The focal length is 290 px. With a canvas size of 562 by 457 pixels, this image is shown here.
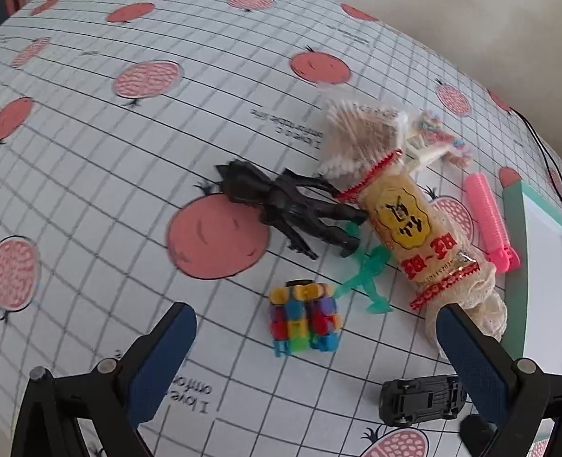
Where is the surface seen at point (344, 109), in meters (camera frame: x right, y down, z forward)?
(0.048, -0.094, 0.208)

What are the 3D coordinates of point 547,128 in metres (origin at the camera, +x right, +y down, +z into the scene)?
(0.563, -0.218, 0.380)

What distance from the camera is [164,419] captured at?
142mm

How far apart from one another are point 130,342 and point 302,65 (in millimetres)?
301

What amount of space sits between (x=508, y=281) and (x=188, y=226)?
29.9 cm

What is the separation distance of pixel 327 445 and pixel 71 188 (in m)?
0.27

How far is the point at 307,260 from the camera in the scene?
19.7 centimetres

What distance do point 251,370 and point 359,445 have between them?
3.76 inches

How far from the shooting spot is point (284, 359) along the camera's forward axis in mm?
170

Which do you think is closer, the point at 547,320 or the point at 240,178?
the point at 240,178

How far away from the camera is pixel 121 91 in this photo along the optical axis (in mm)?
222

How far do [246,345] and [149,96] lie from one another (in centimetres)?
22.5

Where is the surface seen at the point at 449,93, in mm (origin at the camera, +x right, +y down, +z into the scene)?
(234, -193, 320)

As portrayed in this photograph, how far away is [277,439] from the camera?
149 millimetres

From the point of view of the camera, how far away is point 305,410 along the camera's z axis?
0.522 feet

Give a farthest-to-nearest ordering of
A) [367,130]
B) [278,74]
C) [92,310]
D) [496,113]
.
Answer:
[496,113], [278,74], [367,130], [92,310]

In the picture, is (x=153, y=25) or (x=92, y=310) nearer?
(x=92, y=310)

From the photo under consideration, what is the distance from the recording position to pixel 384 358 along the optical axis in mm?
180

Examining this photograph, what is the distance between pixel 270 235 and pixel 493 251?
0.21 metres

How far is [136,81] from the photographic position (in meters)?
0.23

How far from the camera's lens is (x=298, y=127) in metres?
0.24

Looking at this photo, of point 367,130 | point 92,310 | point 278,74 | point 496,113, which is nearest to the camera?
point 92,310
